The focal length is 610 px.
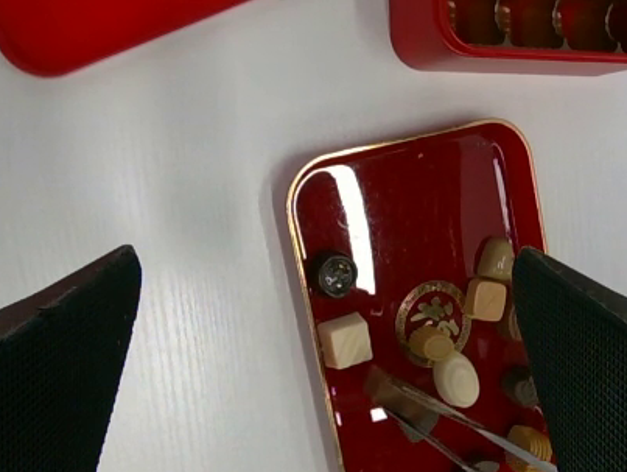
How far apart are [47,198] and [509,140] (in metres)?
0.272

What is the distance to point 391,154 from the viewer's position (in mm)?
367

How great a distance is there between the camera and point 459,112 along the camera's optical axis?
0.385 m

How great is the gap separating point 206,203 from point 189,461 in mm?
142

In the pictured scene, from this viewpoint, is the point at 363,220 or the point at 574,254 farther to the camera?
the point at 574,254

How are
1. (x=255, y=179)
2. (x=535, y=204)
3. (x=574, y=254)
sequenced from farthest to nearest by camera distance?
(x=574, y=254) > (x=535, y=204) > (x=255, y=179)

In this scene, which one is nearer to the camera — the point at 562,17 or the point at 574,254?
the point at 562,17

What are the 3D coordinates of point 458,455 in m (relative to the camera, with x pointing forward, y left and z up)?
(0.401, -0.094, -0.141)

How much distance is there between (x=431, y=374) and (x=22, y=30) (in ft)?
0.991

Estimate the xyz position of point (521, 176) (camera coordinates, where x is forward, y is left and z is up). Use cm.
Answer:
(38.8, -13.5, 3.8)

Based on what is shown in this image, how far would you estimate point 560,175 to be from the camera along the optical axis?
417 mm

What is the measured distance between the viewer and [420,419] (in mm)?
375

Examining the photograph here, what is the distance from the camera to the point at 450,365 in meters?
0.382

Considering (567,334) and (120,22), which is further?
(120,22)

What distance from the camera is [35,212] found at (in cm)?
30.8

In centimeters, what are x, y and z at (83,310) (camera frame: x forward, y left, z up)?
(12.0, 4.4, -1.4)

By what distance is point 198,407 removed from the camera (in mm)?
345

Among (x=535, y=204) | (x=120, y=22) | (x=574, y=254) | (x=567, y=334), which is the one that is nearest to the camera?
(x=567, y=334)

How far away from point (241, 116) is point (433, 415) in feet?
0.701

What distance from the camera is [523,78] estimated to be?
39.9 cm

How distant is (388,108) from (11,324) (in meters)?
0.299

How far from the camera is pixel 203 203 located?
33.5 centimetres

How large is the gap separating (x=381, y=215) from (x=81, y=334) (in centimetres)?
26.7
